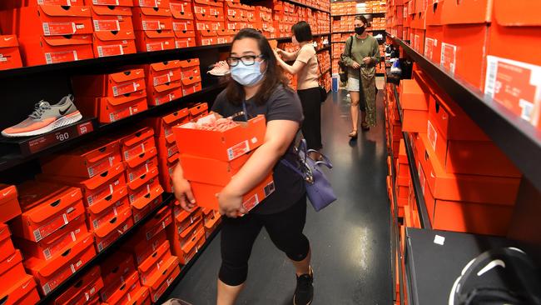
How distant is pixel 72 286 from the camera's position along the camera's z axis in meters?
1.80

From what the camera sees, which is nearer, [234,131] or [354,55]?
[234,131]

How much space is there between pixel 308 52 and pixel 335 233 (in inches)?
86.5

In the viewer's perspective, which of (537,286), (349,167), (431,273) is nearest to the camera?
(537,286)

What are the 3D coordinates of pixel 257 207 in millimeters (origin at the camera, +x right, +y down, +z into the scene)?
(-64, 272, 1760)

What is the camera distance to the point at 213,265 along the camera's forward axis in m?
2.78

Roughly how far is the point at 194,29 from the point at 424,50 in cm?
199

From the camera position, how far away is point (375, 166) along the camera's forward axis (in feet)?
14.7

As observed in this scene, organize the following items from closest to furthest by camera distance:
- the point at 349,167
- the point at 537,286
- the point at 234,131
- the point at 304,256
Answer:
1. the point at 537,286
2. the point at 234,131
3. the point at 304,256
4. the point at 349,167

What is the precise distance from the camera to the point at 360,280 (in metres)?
2.46

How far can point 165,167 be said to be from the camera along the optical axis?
8.25 ft

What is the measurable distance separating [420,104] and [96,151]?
5.43 feet

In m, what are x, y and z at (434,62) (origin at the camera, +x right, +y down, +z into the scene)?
(0.53, -0.29, 1.15)

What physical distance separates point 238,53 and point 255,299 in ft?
5.21

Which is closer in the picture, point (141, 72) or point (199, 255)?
point (141, 72)

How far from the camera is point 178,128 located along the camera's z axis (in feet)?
5.03

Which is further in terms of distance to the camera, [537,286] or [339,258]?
[339,258]

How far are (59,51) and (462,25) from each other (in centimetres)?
167

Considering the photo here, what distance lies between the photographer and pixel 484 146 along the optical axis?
0.95m

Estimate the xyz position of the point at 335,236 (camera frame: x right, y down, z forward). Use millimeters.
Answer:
(559, 715, 3021)

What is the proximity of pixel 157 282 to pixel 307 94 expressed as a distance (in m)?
2.94

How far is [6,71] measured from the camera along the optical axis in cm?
139

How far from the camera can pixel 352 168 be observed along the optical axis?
4430 mm
